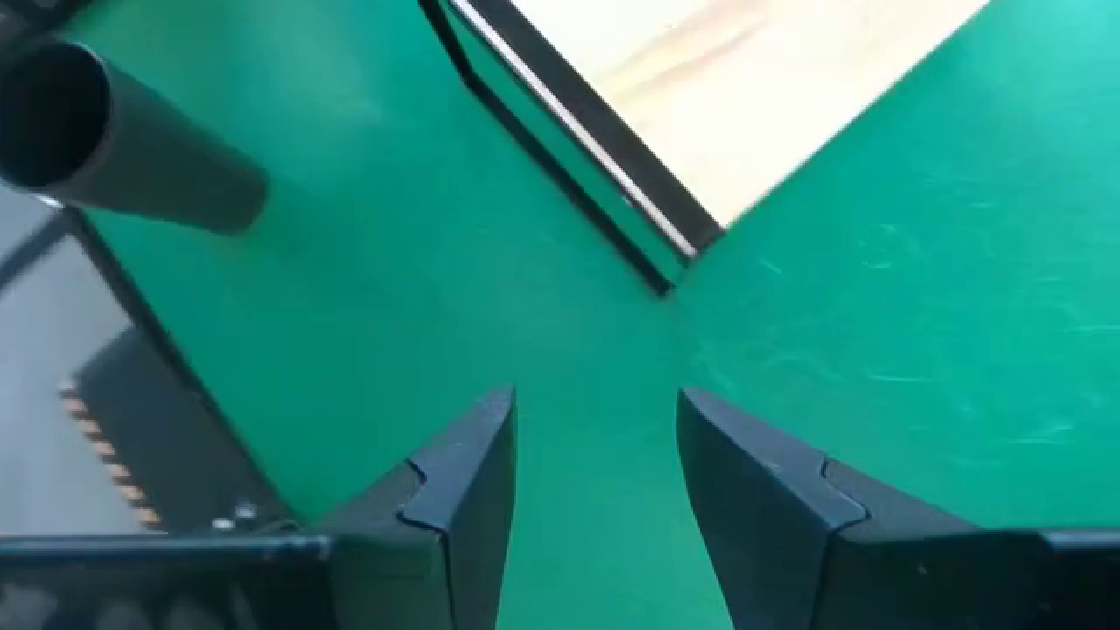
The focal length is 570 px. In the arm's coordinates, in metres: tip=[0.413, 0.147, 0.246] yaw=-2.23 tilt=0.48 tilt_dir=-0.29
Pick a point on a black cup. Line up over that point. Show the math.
Black cup: at (102, 149)
Spot straight below the gripper: (649, 379)
Offset right in the image ≈ -0.251 m
Offset up in the image ≈ 0.110 m
Image right, in the arm's axes = (cos(yaw), sin(yaw)) = (cos(-2.23), sin(-2.23)) = (-0.612, -0.790)
Image up, in the arm's axes = (-sin(yaw), cos(yaw)) = (0.790, -0.612)
Move = offset right × image right + offset up × image up = -0.251 × (-0.612, -0.790) + 0.110 × (0.790, -0.612) = (0.241, 0.131) m
Target = tip + move = (0.413, 0.147) + (0.241, 0.131) = (0.654, 0.278) m
Distance to move = √(0.241² + 0.131²) = 0.274 m
Lined up before moving (within 0.02 m)? 0.274 ≥ 0.02, so no
